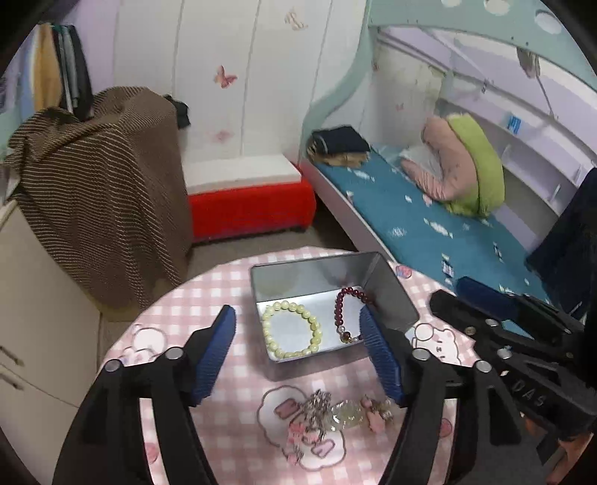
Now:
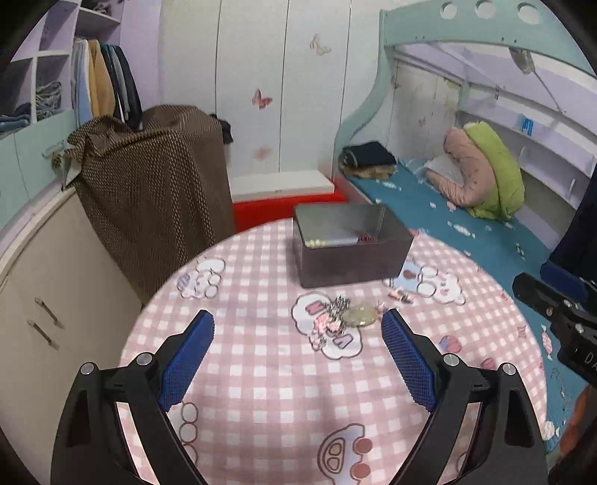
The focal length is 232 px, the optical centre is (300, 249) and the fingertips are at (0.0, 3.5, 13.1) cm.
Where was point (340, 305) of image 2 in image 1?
[317, 404]
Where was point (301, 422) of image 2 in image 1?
out of view
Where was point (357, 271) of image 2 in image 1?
[338, 352]
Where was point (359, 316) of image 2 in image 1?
[342, 419]
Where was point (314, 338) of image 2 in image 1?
[289, 450]
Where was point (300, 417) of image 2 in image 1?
out of view
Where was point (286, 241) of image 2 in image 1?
[243, 301]
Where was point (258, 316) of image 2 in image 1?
[217, 424]
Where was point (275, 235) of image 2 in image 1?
[227, 290]
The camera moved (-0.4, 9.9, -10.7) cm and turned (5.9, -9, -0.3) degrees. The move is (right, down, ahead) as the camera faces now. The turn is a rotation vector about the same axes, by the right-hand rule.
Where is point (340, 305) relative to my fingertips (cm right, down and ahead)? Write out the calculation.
In image 1: (317, 404)
Lens distortion: too large to triangulate
Estimated depth ≈ 27.3 cm
Right of the camera ≈ 4.9 cm
Down from the camera ≈ 6.8 cm
Offset = (right, down, depth) − fingertips = (4.9, 6.8, 27.3) − (0.0, 3.5, 13.1) = (4.9, 3.3, 14.2) cm
Between the fingers? no
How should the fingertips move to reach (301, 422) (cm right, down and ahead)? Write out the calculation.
In image 1: out of view, so can't triangulate
Estimated depth ≈ 16.5 cm
Right of the camera ≈ 0.1 cm
Down from the camera ≈ 15.5 cm
Offset = (right, down, depth) − fingertips = (0.1, 15.5, 16.5) − (0.0, 3.5, 13.1) = (0.1, 12.0, 3.4) cm
Between the fingers? no
